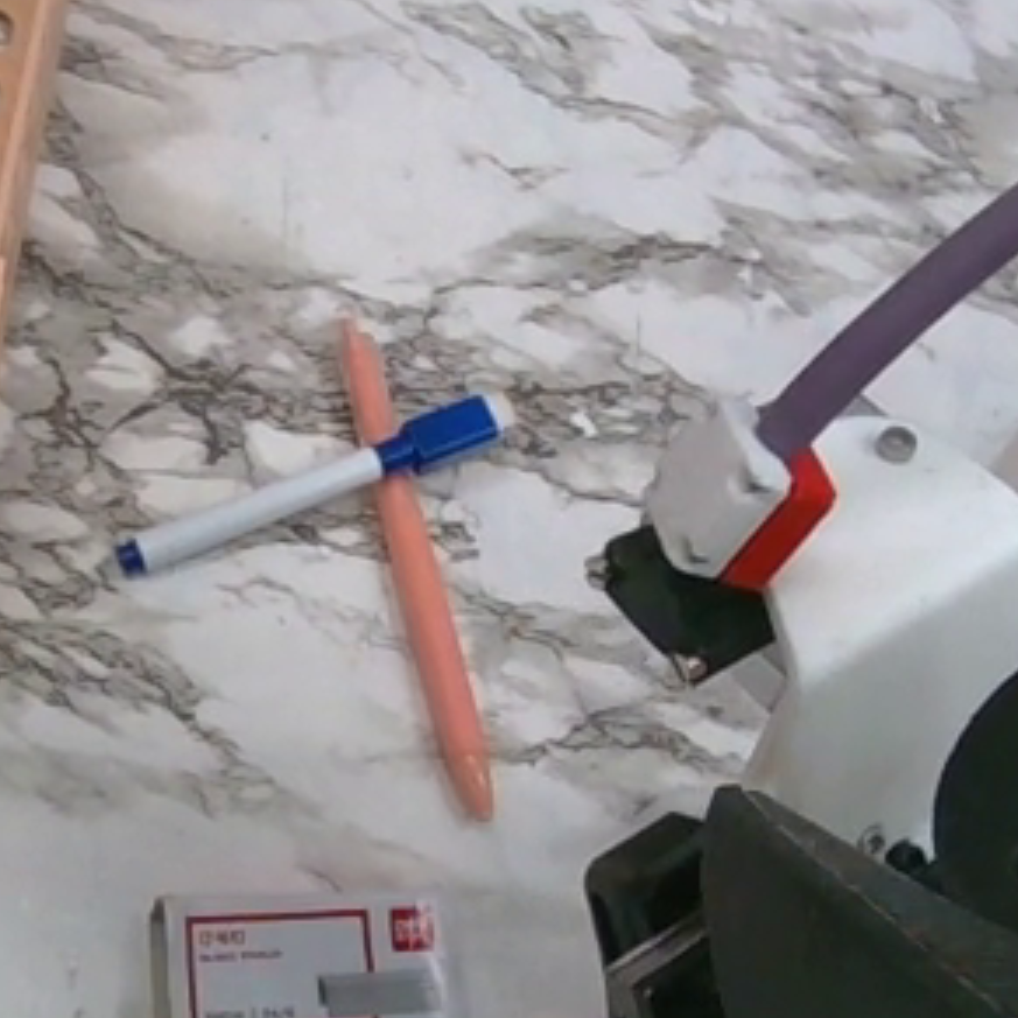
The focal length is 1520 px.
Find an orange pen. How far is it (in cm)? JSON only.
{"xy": [421, 617], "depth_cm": 38.8}
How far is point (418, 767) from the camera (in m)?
0.380
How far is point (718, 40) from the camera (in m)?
0.510
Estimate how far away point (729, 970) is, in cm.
13.9
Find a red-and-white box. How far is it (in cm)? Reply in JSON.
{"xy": [313, 988], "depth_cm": 33.6}
